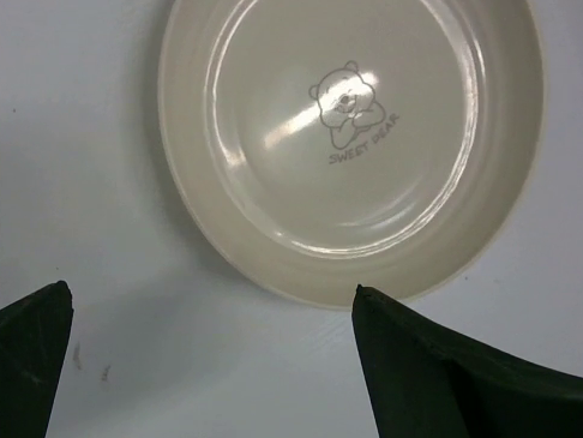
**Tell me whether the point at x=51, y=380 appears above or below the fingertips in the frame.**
below

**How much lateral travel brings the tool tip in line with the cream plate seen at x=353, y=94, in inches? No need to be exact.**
3 inches to the right

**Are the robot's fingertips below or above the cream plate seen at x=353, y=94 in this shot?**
below

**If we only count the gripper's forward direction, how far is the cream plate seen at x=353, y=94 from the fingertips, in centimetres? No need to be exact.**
12 centimetres

